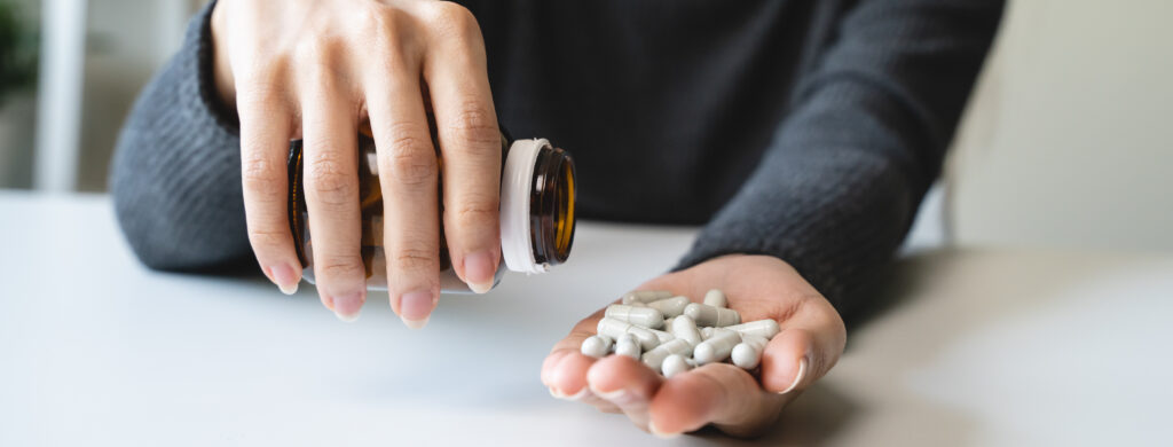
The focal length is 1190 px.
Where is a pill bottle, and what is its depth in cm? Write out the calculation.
Location: (519, 211)
Edge pixels: (291, 218), (573, 206)
Span in pixels = √((573 − 291)² + (218 − 206)²) = 282 px
Real span ≈ 10.0 cm
Distance from the camera = focal length × real span / span in pixels = 1190 × 10.0 / 282 = 42.2 cm
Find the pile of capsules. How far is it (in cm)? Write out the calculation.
Location: (678, 331)
Edge pixels: (587, 338), (777, 334)
Span in pixels = √((777 − 587)² + (338 − 334)²) = 190 px
Real span ≈ 6.8 cm
Distance from the camera = focal length × real span / span in pixels = 1190 × 6.8 / 190 = 42.6 cm
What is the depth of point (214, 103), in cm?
52.4
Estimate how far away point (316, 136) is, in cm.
40.3
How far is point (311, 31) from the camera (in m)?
0.42
